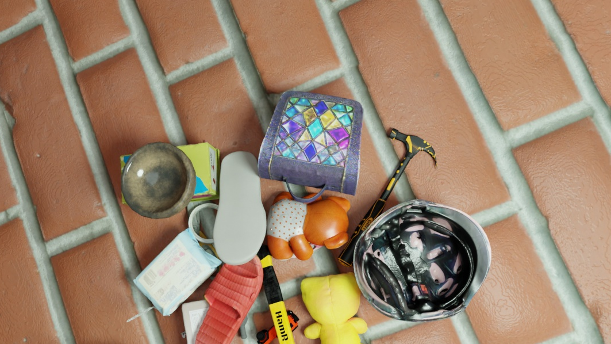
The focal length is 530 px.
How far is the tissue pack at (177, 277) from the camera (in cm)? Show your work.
Edge pixels: (149, 300), (202, 247)
Physical span across the view ≈ 16.7 cm
Span in pixels = √((202 - 149)² + (300 - 247)²) = 75 px
Distance from the camera = focal length × physical span / span in pixels = 530 × 16.7 / 75 = 118.0 cm
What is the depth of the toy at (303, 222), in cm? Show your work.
Edge pixels: (267, 226), (348, 226)
Physical span across the view ≈ 17.3 cm
Span in pixels = 348 - 267 = 81 px
Distance from the camera = focal length × physical span / span in pixels = 530 × 17.3 / 81 = 113.2 cm
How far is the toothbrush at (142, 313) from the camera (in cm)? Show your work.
Edge pixels: (126, 322), (153, 306)
Physical span across the view ≈ 6.7 cm
Span in pixels = √((153 - 126)² + (322 - 306)²) = 31 px
Distance from the camera = focal length × physical span / span in pixels = 530 × 6.7 / 31 = 114.5 cm
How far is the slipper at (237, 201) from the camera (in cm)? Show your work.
Edge pixels: (248, 151), (235, 265)
Physical span across the view ≈ 25.2 cm
Span in pixels = √((248 - 235)² + (265 - 151)²) = 115 px
Distance from the camera = focal length × physical span / span in pixels = 530 × 25.2 / 115 = 116.1 cm
